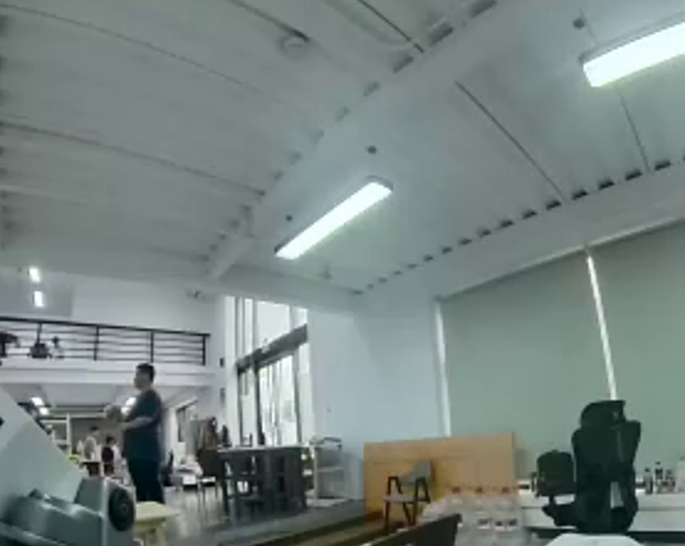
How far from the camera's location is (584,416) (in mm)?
1774

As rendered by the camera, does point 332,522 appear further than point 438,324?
No

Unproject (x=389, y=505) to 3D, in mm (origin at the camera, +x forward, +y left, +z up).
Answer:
(3393, -403, -2387)

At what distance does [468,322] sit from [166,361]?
4.886 meters

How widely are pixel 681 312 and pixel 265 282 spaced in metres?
3.988

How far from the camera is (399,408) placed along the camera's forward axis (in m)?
4.045

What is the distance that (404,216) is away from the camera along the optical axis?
3391 mm

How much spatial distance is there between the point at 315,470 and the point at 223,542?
5.849 feet

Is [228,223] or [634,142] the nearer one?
[634,142]

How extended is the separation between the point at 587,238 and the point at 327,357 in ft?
12.078

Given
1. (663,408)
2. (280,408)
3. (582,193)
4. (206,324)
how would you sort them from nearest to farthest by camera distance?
(663,408), (582,193), (280,408), (206,324)

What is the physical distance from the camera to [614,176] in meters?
2.654

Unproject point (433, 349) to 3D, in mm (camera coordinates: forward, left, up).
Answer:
(3934, -970, -800)

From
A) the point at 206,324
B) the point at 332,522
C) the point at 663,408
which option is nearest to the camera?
the point at 663,408

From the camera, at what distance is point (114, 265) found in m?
3.474

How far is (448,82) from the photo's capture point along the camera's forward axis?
6.354 ft

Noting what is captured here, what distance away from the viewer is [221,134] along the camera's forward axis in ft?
8.023

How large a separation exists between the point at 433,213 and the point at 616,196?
5.170 ft

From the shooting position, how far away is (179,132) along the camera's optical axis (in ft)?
7.800

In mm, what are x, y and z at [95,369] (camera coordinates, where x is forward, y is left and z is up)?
(5892, 4145, -1298)

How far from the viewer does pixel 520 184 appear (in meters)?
2.900

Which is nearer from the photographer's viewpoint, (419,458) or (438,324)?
(419,458)

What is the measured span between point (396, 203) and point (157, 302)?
4838mm
